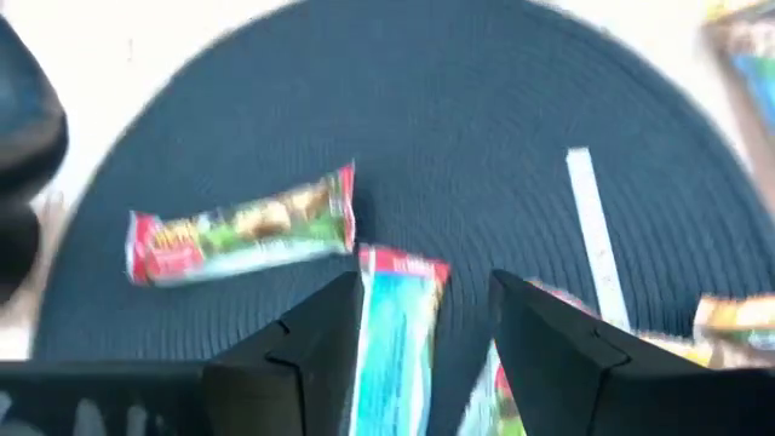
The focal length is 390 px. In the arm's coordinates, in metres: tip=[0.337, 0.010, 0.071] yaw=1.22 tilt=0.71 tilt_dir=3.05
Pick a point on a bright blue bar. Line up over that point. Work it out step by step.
Bright blue bar: pixel (390, 333)
Spot straight below the gripper: (449, 316)
Gap right in the image ≈ -0.024 m
Gap up in the image ≈ -0.008 m
Image right, in the arm's axes = (cos(yaw), sin(yaw)) = (cos(1.22), sin(1.22)) = (0.344, 0.939)
Image up, in the arm's axes = (-sin(yaw), cos(yaw)) = (-0.939, 0.344)
Move = gap right × image right + gap up × image up = -0.024 × (0.344, 0.939) + (-0.008) × (-0.939, 0.344) = (-0.001, -0.025) m
New position = tip + move = (0.337, 0.010) + (-0.001, -0.025) = (0.336, -0.015) m
Distance to move = √((-0.001)² + (-0.025)²) = 0.025 m
Lined up to begin with (within 0.02 m)? 0.025 ≥ 0.02, so no
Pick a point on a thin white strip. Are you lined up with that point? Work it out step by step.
Thin white strip: pixel (593, 230)
Spot straight below the gripper: (449, 316)
Gap right in the image ≈ 0.067 m
Gap up in the image ≈ 0.036 m
Image right, in the arm's axes = (cos(yaw), sin(yaw)) = (cos(1.22), sin(1.22)) = (0.344, 0.939)
Image up, in the arm's axes = (-sin(yaw), cos(yaw)) = (-0.939, 0.344)
Move = gap right × image right + gap up × image up = 0.067 × (0.344, 0.939) + 0.036 × (-0.939, 0.344) = (-0.011, 0.075) m
New position = tip + move = (0.337, 0.010) + (-0.011, 0.075) = (0.326, 0.085) m
Distance to move = √((-0.011)² + 0.075²) = 0.076 m
Lined up (within 0.02 m)? 0.076 ≥ 0.02, so no
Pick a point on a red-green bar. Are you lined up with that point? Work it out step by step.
Red-green bar: pixel (244, 230)
Spot straight below the gripper: (449, 316)
Gap right in the image ≈ -0.096 m
Gap up in the image ≈ 0.041 m
Image right, in the arm's axes = (cos(yaw), sin(yaw)) = (cos(1.22), sin(1.22)) = (0.344, 0.939)
Image up, in the arm's axes = (-sin(yaw), cos(yaw)) = (-0.939, 0.344)
Move = gap right × image right + gap up × image up = -0.096 × (0.344, 0.939) + 0.041 × (-0.939, 0.344) = (-0.072, -0.076) m
New position = tip + move = (0.337, 0.010) + (-0.072, -0.076) = (0.265, -0.066) m
Distance to move = √((-0.072)² + (-0.076)²) = 0.105 m
Lined up (within 0.02 m)? 0.105 ≥ 0.02, so no
